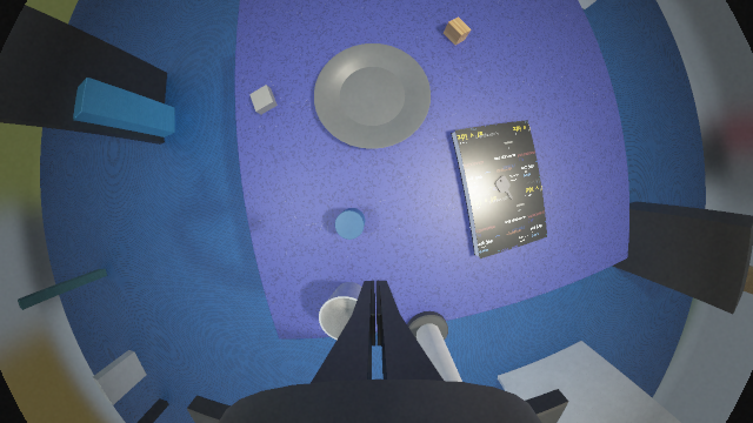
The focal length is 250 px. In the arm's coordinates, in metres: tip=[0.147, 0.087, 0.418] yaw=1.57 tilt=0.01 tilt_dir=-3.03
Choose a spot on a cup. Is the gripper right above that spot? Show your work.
Cup: at (339, 309)
Spot straight below the gripper: (374, 218)
Offset right in the image ≈ -0.072 m
Offset up in the image ≈ -0.180 m
Image right, in the arm's axes = (cos(yaw), sin(yaw)) = (cos(1.57), sin(1.57)) = (0.001, 1.000)
Image up, in the arm's axes = (-sin(yaw), cos(yaw)) = (-1.000, 0.001)
Move = offset right · image right + offset up · image up = -0.072 · (0.001, 1.000) + (-0.180) · (-1.000, 0.001) = (0.180, -0.072) m
New position = tip + move = (0.147, 0.087) + (0.180, -0.072) = (0.327, 0.015) m
Length of the move = √(0.180² + (-0.072)²) = 0.194 m
Lined up (within 0.02 m)? 0.194 ≥ 0.02, so no
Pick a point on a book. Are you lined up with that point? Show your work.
Book: at (481, 194)
Spot straight below the gripper: (374, 218)
Offset right in the image ≈ 0.200 m
Offset up in the image ≈ 0.043 m
Image right, in the arm's axes = (cos(yaw), sin(yaw)) = (cos(1.57), sin(1.57)) = (0.001, 1.000)
Image up, in the arm's axes = (-sin(yaw), cos(yaw)) = (-1.000, 0.001)
Move = offset right · image right + offset up · image up = 0.200 · (0.001, 1.000) + 0.043 · (-1.000, 0.001) = (-0.043, 0.200) m
New position = tip + move = (0.147, 0.087) + (-0.043, 0.200) = (0.104, 0.287) m
Length of the move = √((-0.043)² + 0.200²) = 0.205 m
Lined up (within 0.02 m)? 0.205 ≥ 0.02, so no
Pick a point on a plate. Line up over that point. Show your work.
Plate: at (372, 95)
Spot straight below the gripper: (374, 218)
Offset right in the image ≈ 0.000 m
Offset up in the image ≈ 0.233 m
Image right, in the arm's axes = (cos(yaw), sin(yaw)) = (cos(1.57), sin(1.57)) = (0.001, 1.000)
Image up, in the arm's axes = (-sin(yaw), cos(yaw)) = (-1.000, 0.001)
Move = offset right · image right + offset up · image up = 0.000 · (0.001, 1.000) + 0.233 · (-1.000, 0.001) = (-0.233, 0.000) m
New position = tip + move = (0.147, 0.087) + (-0.233, 0.000) = (-0.086, 0.087) m
Length of the move = √((-0.233)² + 0.000²) = 0.233 m
Lined up already (within 0.02 m)? 0.233 ≥ 0.02, so no
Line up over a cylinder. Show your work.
Cylinder: at (350, 223)
Spot straight below the gripper: (374, 218)
Offset right in the image ≈ -0.040 m
Offset up in the image ≈ -0.002 m
Image right, in the arm's axes = (cos(yaw), sin(yaw)) = (cos(1.57), sin(1.57)) = (0.001, 1.000)
Image up, in the arm's axes = (-sin(yaw), cos(yaw)) = (-1.000, 0.001)
Move = offset right · image right + offset up · image up = -0.040 · (0.001, 1.000) + (-0.002) · (-1.000, 0.001) = (0.002, -0.040) m
New position = tip + move = (0.147, 0.087) + (0.002, -0.040) = (0.149, 0.047) m
Length of the move = √(0.002² + (-0.040)²) = 0.040 m
Lined up already (within 0.02 m)? 0.040 ≥ 0.02, so no
